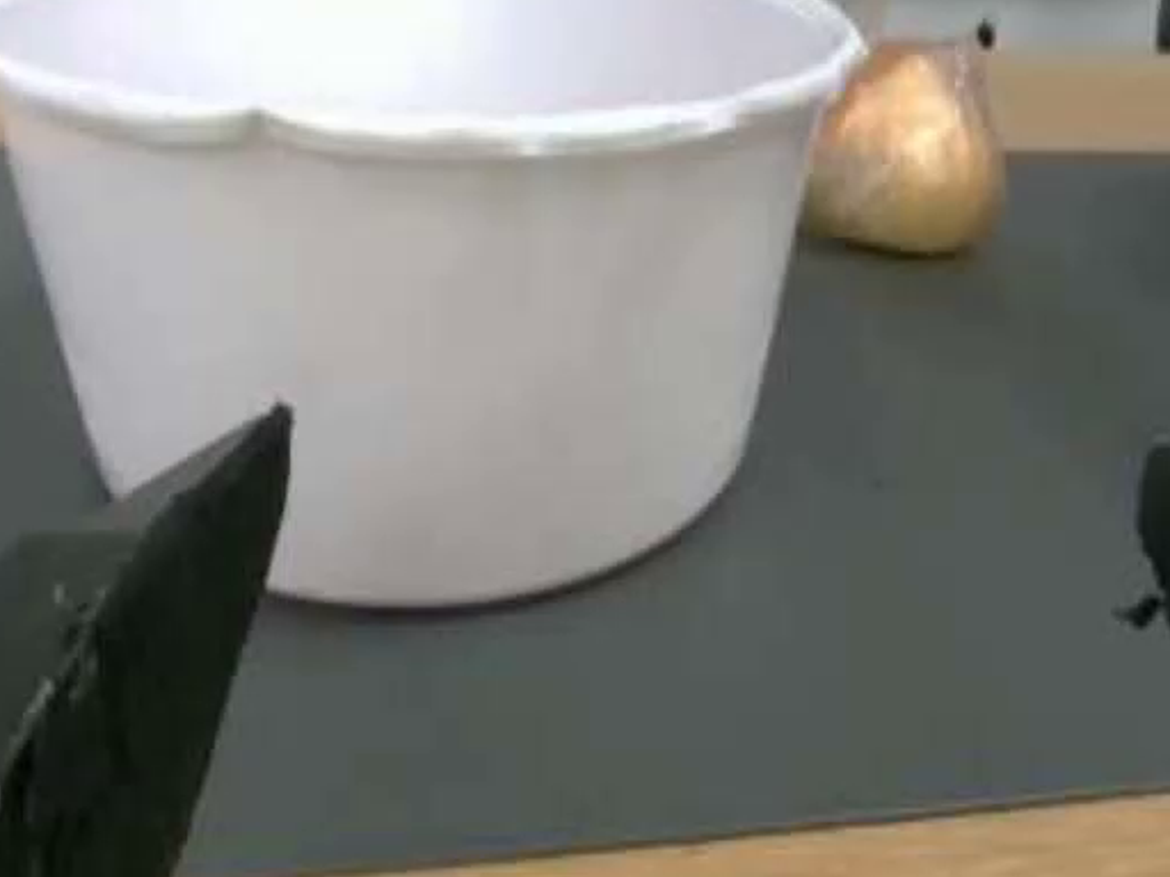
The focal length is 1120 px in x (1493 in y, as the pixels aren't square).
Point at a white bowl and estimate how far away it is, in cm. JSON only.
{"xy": [412, 234], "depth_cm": 21.4}
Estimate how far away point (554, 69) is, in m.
0.39
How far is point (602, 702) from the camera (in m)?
0.25
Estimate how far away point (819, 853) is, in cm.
22.1
